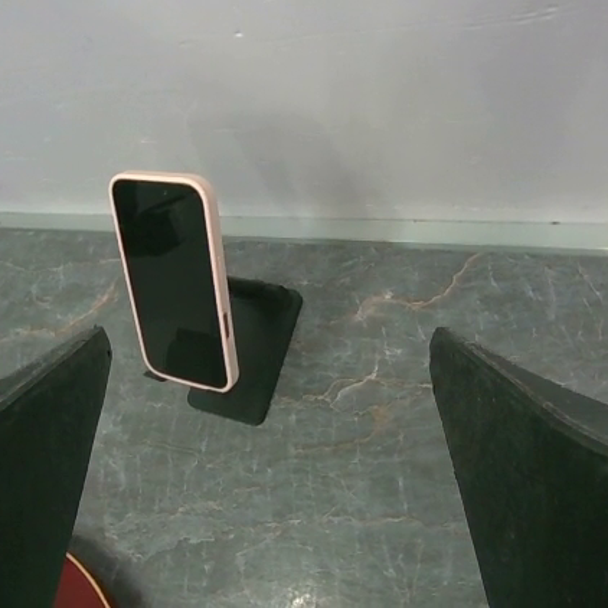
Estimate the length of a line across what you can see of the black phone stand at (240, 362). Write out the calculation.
Real size ≈ 11.2 cm
Endpoints: (223, 416), (266, 283)
Size in pixels = sqrt((266 - 223)^2 + (416 - 283)^2) = 140 px
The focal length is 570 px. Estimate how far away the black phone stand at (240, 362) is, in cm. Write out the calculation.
Distance = focal length * real size / size in pixels = 570 * 11.2 / 140 = 45.6 cm
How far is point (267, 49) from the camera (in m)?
0.357
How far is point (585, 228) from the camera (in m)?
0.422
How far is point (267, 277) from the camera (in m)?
0.498
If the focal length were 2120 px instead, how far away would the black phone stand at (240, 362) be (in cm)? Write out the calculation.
Distance = focal length * real size / size in pixels = 2120 * 11.2 / 140 = 169.6 cm
